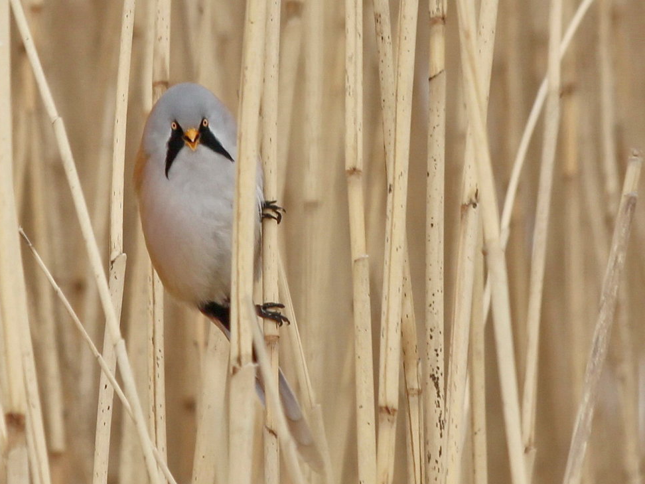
depth at the bird perched on reed: 46.6 centimetres
depth at the point at <320, 257>: 47.2 centimetres
depth at the point at <0, 164>: 36.1 centimetres
depth at the point at <93, 110>: 61.6 centimetres
depth at the point at <2, 153>: 36.1 centimetres
range the point at <2, 153> to the bird perched on reed seen at <200, 214>: 11.7 centimetres
dist the point at <93, 110> to the point at <0, 164>: 25.9 centimetres
